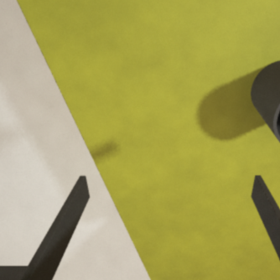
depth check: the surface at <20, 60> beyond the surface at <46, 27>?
yep

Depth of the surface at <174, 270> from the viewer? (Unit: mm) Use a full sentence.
From the lens, the surface at <174, 270> is about 449 mm away.

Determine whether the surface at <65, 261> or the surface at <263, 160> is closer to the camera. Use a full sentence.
For the surface at <65, 261> versus the surface at <263, 160>, closer to the camera is the surface at <263, 160>.

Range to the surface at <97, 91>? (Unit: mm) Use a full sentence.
Along the camera's viewing axis, the surface at <97, 91> is 322 mm out.

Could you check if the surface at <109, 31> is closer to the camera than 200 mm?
nope

